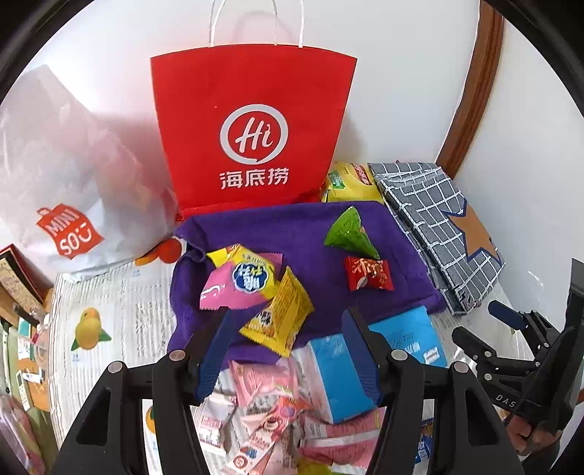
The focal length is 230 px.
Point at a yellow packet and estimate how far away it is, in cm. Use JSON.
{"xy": [274, 327], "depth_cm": 21.3}
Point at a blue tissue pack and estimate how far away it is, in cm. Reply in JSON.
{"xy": [410, 330], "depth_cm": 20.9}
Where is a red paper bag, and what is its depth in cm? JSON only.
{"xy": [250, 119], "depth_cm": 22.4}
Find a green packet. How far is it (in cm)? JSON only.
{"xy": [347, 235], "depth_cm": 31.9}
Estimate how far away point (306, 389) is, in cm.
21.9
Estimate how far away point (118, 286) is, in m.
0.26
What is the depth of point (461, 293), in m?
0.27
